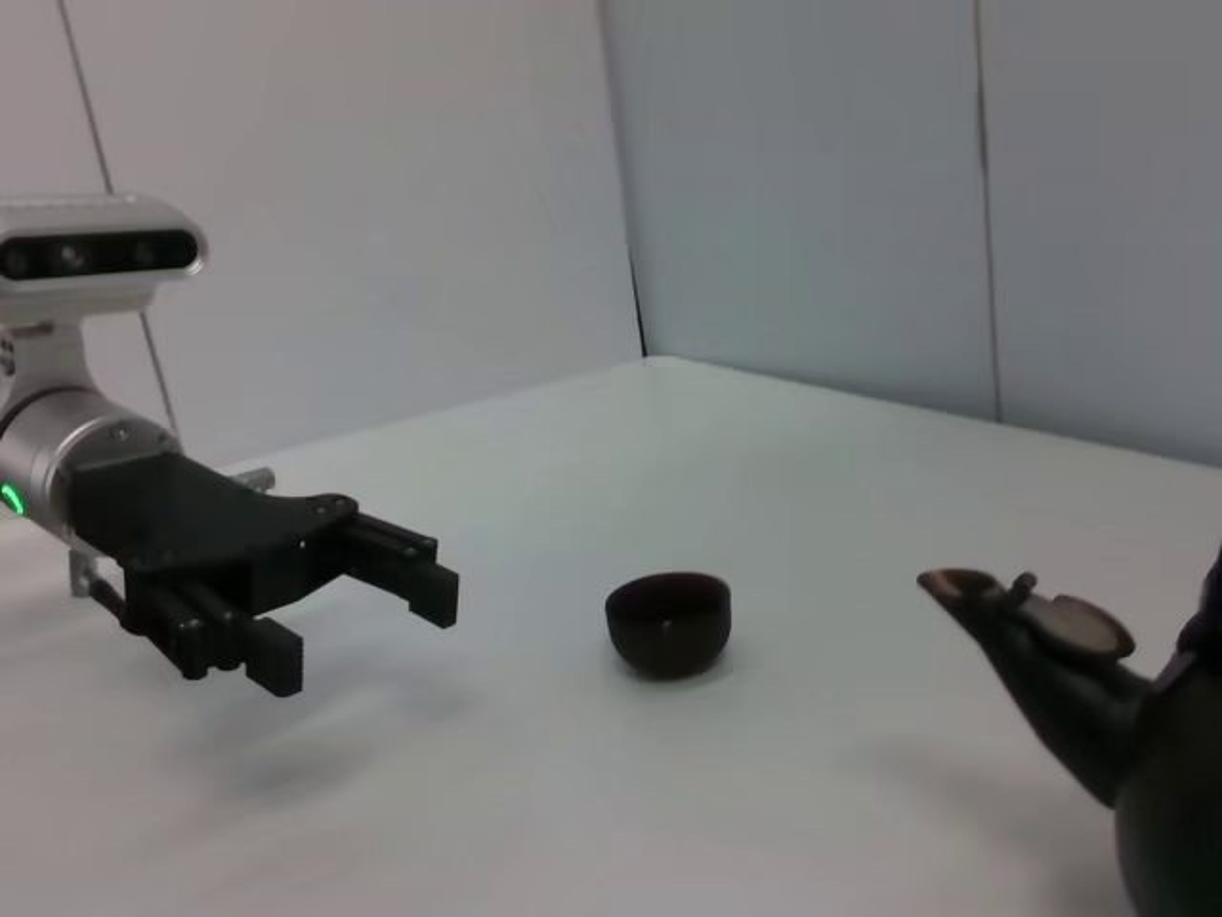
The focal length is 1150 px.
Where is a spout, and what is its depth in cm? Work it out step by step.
Position in the image: (1054, 650)
Endpoints: (1012, 694), (1110, 618)
Apparent size = √((1110 − 1012)² + (694 − 618)²) = 124 px
True size ≈ 2.8 cm
Distance from the camera = focal length × true size ÷ apparent size = 1150 × 2.8 ÷ 124 = 26.0 cm
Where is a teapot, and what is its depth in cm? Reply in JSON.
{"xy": [1138, 740], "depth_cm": 25.1}
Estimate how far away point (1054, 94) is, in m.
0.624
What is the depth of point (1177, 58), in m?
0.561
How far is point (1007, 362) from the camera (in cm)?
70.5
